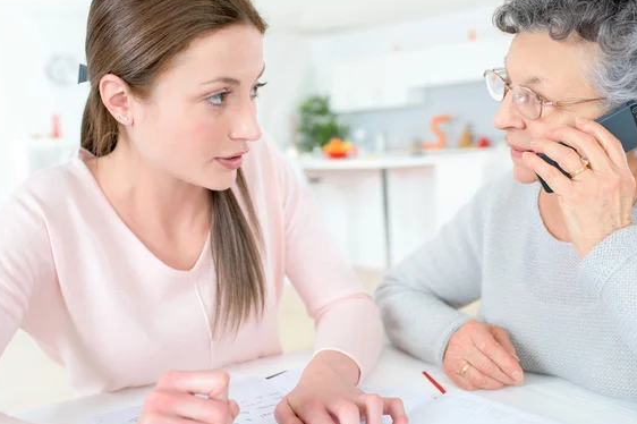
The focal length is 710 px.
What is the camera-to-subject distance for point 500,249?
1337 mm

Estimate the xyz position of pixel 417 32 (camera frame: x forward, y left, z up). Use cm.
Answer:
(691, -97, 175)

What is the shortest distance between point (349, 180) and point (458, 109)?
1.22m

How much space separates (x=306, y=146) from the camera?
7.23 metres

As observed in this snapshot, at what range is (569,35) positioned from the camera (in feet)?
3.55

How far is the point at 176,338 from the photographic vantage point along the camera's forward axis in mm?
1271

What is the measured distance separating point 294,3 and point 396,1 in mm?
886

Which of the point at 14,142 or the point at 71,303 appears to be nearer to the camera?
the point at 71,303

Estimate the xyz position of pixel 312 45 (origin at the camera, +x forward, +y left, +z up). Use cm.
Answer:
(789, 7, 185)

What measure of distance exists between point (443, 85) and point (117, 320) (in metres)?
5.77

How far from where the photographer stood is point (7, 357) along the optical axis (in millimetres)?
3670

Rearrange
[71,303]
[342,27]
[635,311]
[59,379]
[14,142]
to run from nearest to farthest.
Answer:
[635,311] → [71,303] → [59,379] → [14,142] → [342,27]

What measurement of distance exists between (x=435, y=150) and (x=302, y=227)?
516 cm

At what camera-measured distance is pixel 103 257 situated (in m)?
1.23

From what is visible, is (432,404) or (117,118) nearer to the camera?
(432,404)

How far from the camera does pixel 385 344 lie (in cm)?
142

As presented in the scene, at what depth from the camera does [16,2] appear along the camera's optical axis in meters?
5.97

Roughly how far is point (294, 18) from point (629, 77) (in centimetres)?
611

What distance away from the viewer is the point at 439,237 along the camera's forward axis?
4.89 ft

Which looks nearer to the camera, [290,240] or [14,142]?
[290,240]

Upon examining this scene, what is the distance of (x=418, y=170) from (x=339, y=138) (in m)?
1.29

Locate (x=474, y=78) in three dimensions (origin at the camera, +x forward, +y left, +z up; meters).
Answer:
(6.05, -1.33, 1.14)

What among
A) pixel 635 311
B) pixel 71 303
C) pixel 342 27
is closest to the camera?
pixel 635 311
